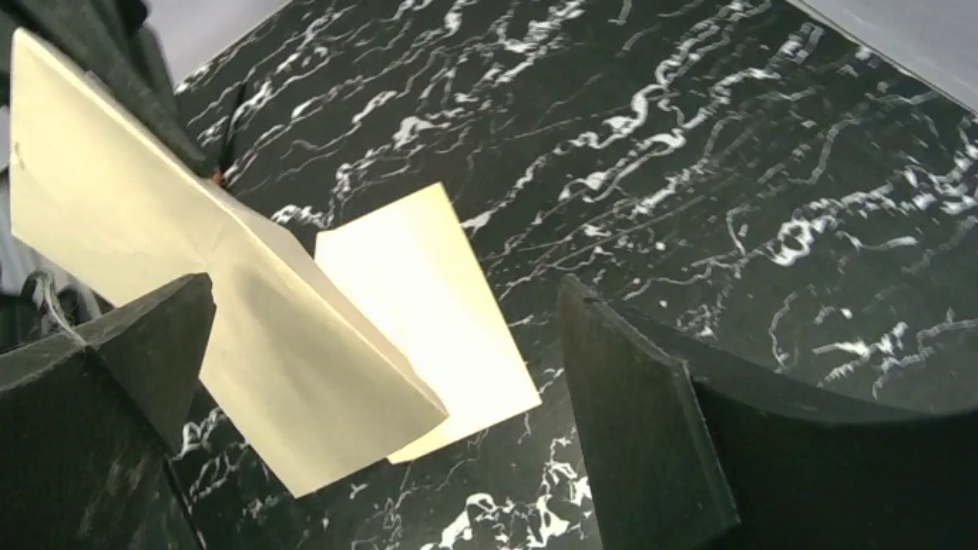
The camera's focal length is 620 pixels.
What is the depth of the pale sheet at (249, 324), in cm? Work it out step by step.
Real size ≈ 14.3 cm
Edges: (11, 104), (389, 453)
Size in pixels = sqrt((389 - 11)^2 + (453 - 104)^2) = 514 px
Distance from the camera = focal length * real size / size in pixels = 620 * 14.3 / 514 = 17.2 cm
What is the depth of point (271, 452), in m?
0.208
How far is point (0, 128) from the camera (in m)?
0.705
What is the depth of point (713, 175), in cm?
51.8
